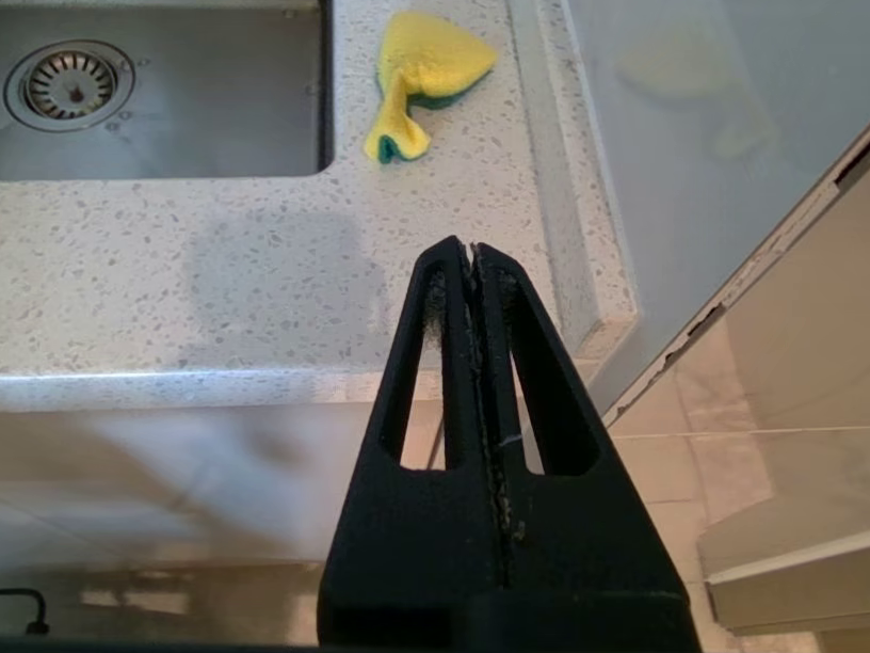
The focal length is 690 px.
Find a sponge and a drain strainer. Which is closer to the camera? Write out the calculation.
Sponge: at (436, 58), depth ~ 35.6 cm
Drain strainer: at (71, 81), depth ~ 64.0 cm
Depths: 35.6 < 64.0
Closer: sponge
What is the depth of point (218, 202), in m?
0.327
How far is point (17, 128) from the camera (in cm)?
61.2
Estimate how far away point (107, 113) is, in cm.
62.4
